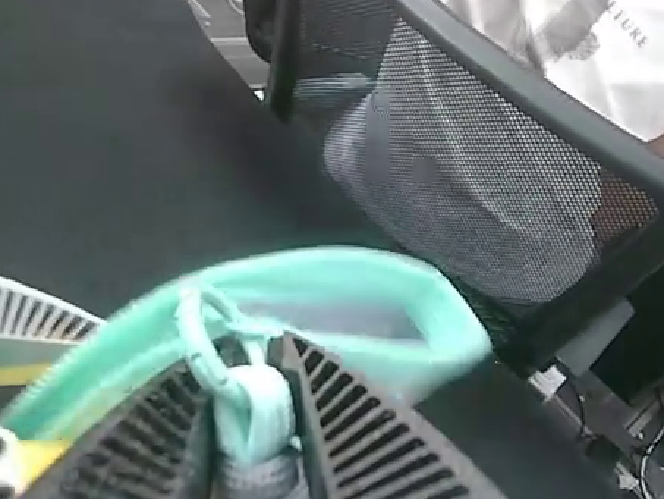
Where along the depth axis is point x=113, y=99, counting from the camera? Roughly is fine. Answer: about 54cm
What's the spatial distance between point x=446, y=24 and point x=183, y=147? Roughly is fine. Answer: about 22cm
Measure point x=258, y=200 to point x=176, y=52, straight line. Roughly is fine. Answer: about 20cm
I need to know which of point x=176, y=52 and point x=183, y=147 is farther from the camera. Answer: point x=176, y=52
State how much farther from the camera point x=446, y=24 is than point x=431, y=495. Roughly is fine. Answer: about 39cm
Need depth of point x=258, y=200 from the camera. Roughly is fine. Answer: about 53cm
